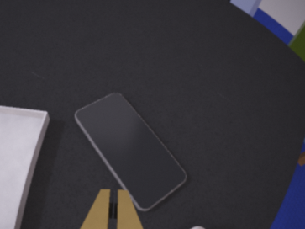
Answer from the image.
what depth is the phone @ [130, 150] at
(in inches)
9.8 in from the camera.
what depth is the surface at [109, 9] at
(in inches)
17.9 in from the camera.
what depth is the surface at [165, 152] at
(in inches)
10.2 in from the camera.
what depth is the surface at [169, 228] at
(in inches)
8.5 in from the camera.
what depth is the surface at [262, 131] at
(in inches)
13.6 in from the camera.
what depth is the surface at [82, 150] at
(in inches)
9.5 in from the camera.
